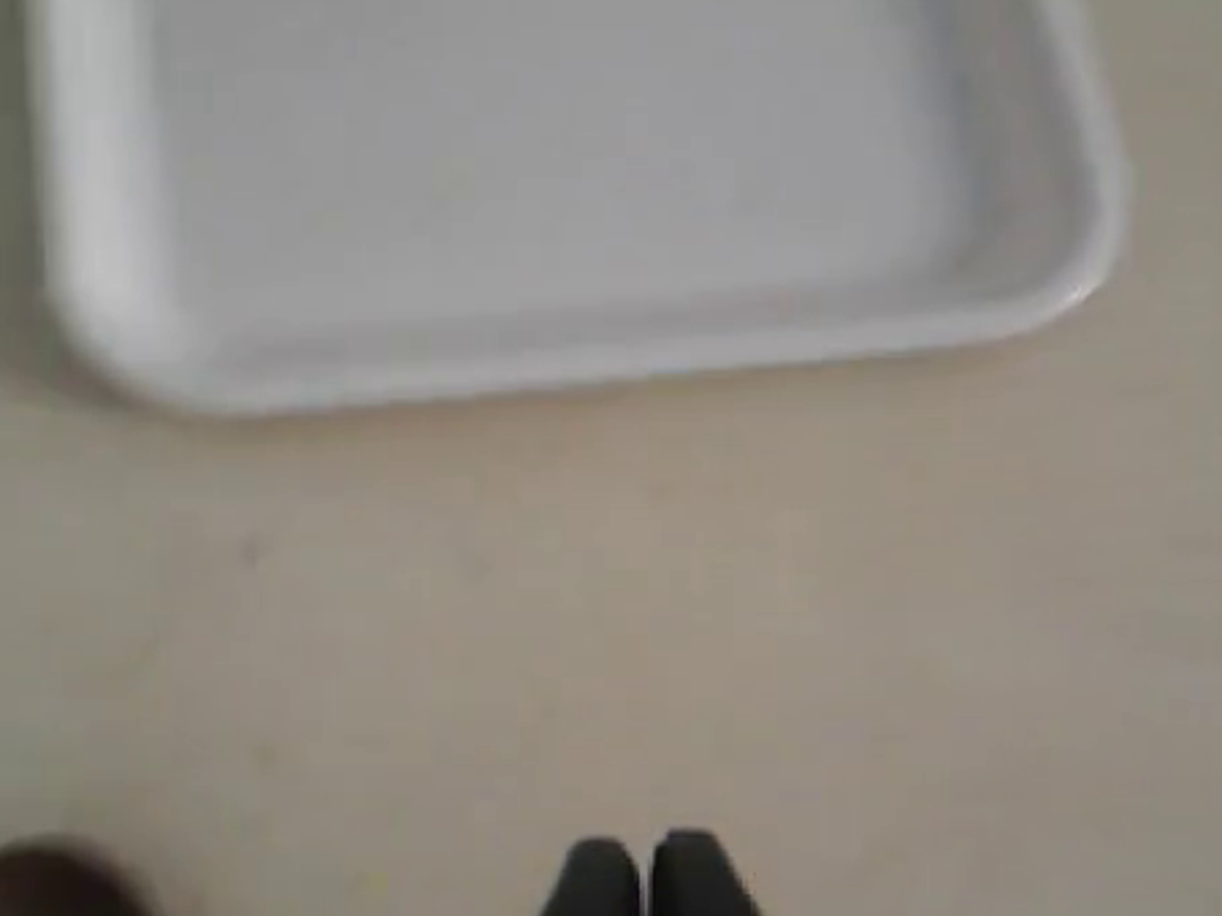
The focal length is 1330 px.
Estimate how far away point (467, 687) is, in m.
0.233
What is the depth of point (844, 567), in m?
0.239
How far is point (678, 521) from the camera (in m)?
0.241
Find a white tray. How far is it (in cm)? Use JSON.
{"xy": [331, 193], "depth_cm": 25.4}
